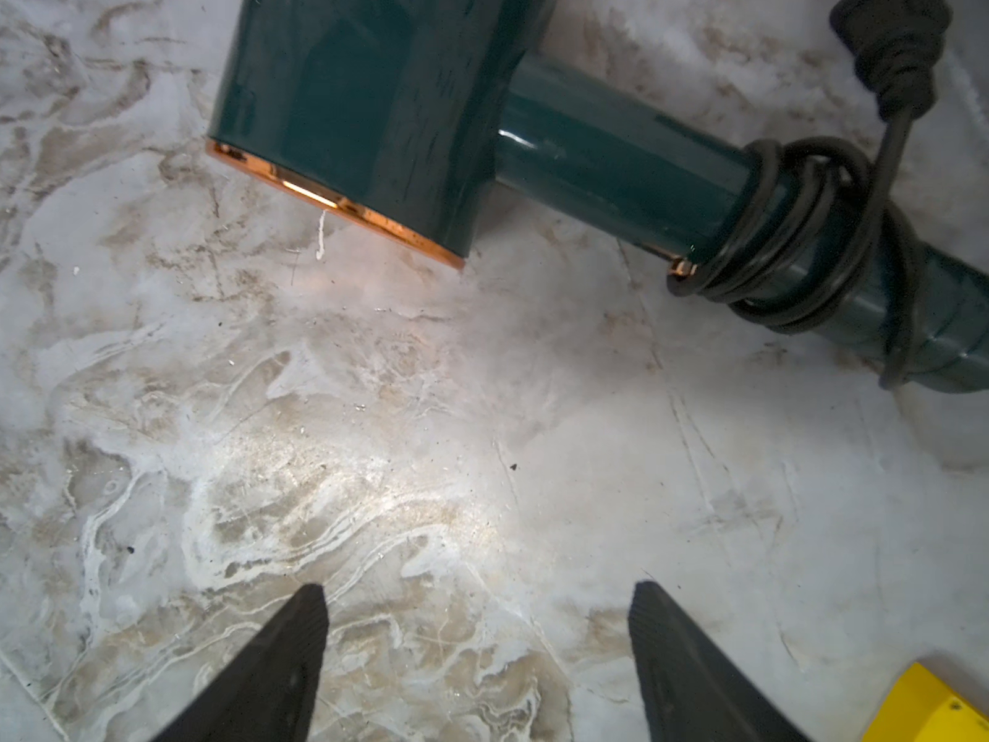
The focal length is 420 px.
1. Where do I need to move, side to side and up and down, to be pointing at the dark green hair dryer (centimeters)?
left by 2.2 and up by 9.6
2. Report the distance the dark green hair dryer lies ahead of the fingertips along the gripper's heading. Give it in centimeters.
4.4
